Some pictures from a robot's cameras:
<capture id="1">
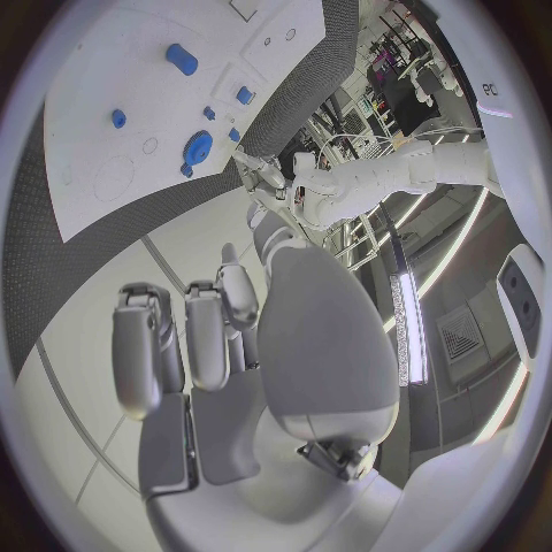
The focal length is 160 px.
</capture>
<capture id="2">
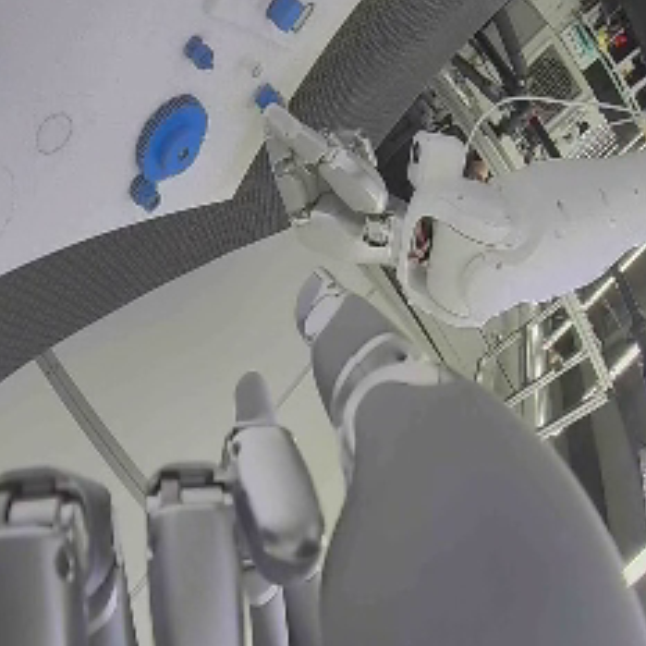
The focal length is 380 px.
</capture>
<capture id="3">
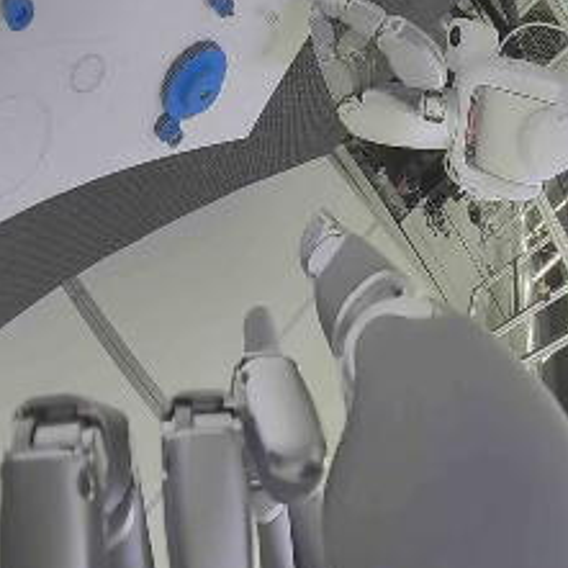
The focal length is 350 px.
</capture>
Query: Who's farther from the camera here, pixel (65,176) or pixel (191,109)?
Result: pixel (191,109)
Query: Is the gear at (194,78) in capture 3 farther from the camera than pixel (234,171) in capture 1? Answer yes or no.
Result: no
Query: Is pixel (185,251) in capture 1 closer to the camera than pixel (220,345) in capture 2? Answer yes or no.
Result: yes
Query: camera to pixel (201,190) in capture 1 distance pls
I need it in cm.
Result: ~40.1 centimetres
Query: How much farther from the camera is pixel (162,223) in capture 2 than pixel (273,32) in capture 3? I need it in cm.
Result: 5.0 centimetres
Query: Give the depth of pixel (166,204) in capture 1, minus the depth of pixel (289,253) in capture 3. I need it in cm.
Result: -104.9 centimetres
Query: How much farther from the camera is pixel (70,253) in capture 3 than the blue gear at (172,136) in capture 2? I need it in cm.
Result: 6.4 centimetres
